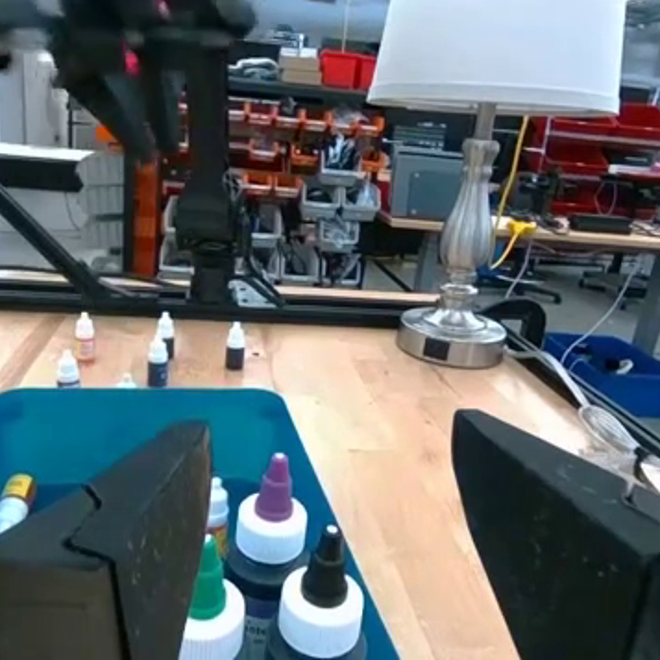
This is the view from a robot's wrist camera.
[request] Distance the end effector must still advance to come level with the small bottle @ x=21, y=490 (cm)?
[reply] approximately 20.7 centimetres
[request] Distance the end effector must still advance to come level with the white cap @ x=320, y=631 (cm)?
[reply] approximately 4.8 centimetres
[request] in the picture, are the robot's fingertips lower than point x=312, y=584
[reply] no
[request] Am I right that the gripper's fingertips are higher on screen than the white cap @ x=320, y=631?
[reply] yes
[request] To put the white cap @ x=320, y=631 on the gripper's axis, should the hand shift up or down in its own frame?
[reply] down
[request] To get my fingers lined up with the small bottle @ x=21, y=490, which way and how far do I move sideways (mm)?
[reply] 164 millimetres to the left
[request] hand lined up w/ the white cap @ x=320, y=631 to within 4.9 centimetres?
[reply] no
